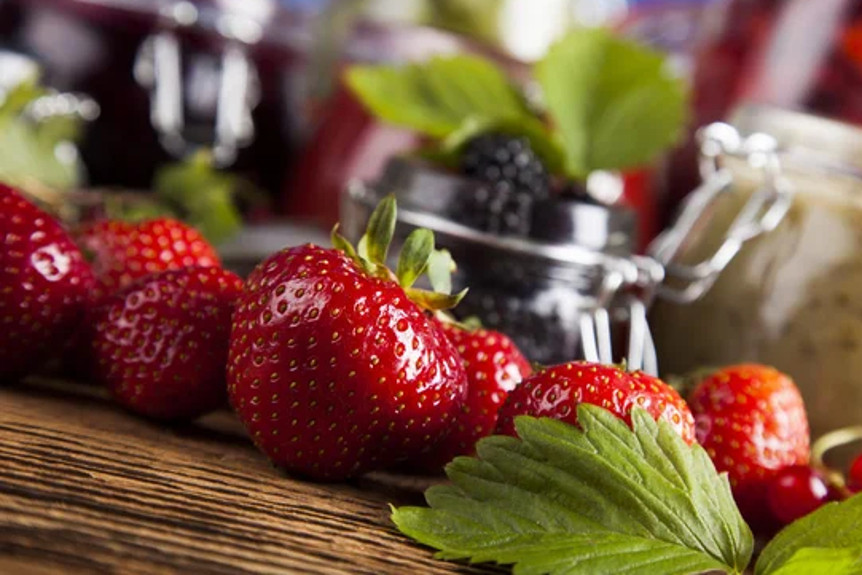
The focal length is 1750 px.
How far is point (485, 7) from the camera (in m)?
0.54
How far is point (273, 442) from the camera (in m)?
0.28
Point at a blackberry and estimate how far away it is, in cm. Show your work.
Position in the image: (502, 183)
Edges: (499, 233), (504, 134)
Span in pixels = √((504 - 499)² + (233 - 134)²) = 99 px
Physical span ≈ 2.0 cm
Distance from the camera = focal length · physical span / span in pixels = 1750 · 2.0 / 99 = 35.4 cm
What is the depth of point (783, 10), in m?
0.47
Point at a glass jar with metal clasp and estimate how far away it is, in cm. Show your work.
Position in the image: (529, 271)
Edges: (351, 182), (647, 328)
Span in pixels = √((647 - 351)² + (328 - 182)²) = 330 px
Physical span ≈ 6.7 cm
Distance from the camera = focal length · physical span / span in pixels = 1750 · 6.7 / 330 = 35.5 cm
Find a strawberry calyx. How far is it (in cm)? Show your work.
Position in the image: (408, 258)
Edges: (336, 225), (459, 300)
Span in pixels = √((459 - 336)² + (300 - 225)²) = 144 px
Physical span ≈ 2.3 cm
Distance from the camera = focal length · physical span / span in pixels = 1750 · 2.3 / 144 = 28.0 cm
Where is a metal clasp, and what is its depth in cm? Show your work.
Position in the image: (705, 198)
Edges: (671, 300), (765, 134)
Span in pixels = √((765 - 671)² + (300 - 134)²) = 191 px
Physical span ≈ 4.1 cm
Distance from the camera = focal length · physical span / span in pixels = 1750 · 4.1 / 191 = 37.6 cm
